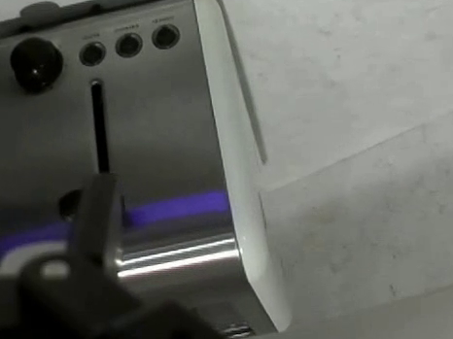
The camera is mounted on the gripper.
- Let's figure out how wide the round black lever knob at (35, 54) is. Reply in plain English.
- Looks like 0.031m.
